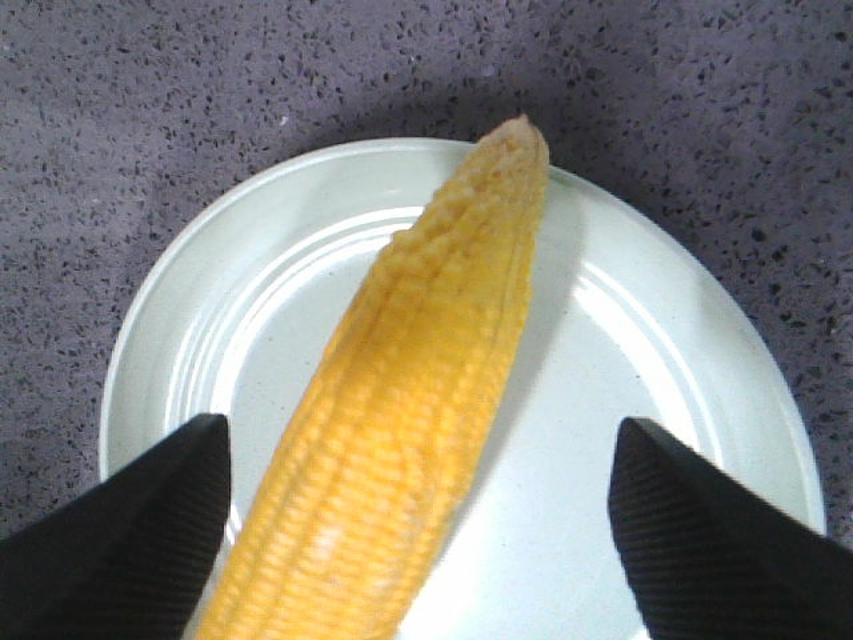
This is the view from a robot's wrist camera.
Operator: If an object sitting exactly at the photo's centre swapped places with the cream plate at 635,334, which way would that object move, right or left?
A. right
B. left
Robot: A
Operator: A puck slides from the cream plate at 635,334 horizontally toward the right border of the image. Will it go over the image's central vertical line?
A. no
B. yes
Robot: A
